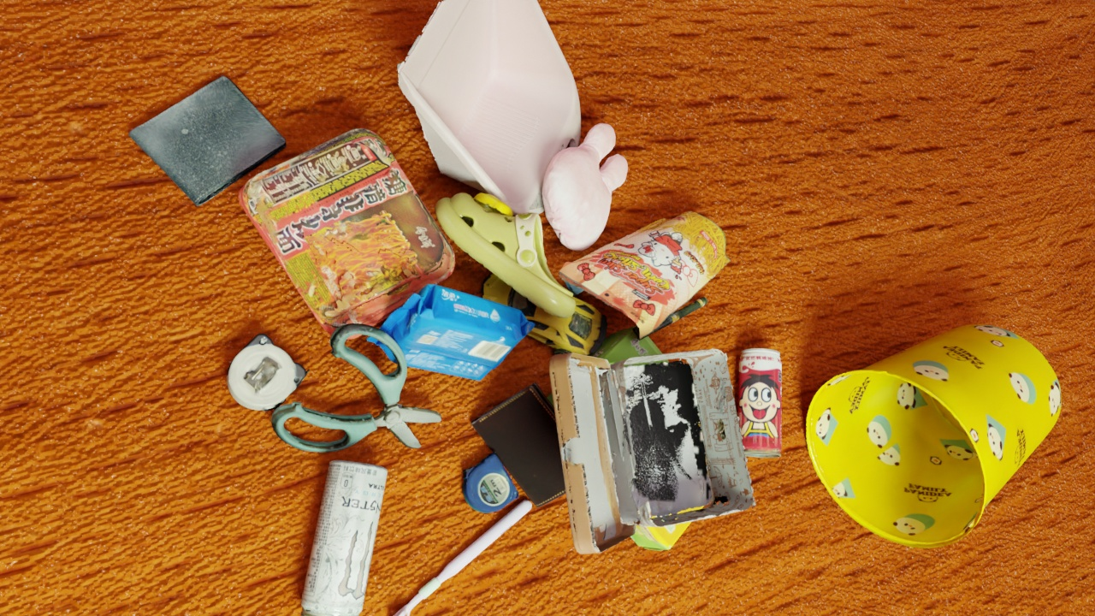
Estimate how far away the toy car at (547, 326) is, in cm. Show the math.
Endpoints: (482, 296), (606, 331)
True span: about 14.8 cm
Apparent span = sqrt((606 - 482)^2 + (331 - 296)^2) = 129 px
Focal length: about 780 px
Distance from the camera = focal length * true span / apparent span = 780 * 14.8 / 129 = 89.5 cm
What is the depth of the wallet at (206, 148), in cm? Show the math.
Endpoints: (163, 170), (255, 106)
True span: about 11.6 cm
Apparent span = sqrt((255 - 163)^2 + (170 - 106)^2) = 112 px
Distance from the camera = focal length * true span / apparent span = 780 * 11.6 / 112 = 80.8 cm
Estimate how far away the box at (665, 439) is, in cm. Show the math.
Endpoints: (561, 354), (600, 552)
True span: about 20.4 cm
Apparent span = sqrt((600 - 561)^2 + (552 - 354)^2) = 202 px
Distance from the camera = focal length * true span / apparent span = 780 * 20.4 / 202 = 78.8 cm
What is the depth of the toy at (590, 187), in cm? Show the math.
Endpoints: (609, 124), (559, 239)
True span: about 15.1 cm
Apparent span = sqrt((609 - 559)^2 + (239 - 124)^2) = 125 px
Distance from the camera = focal length * true span / apparent span = 780 * 15.1 / 125 = 94.2 cm
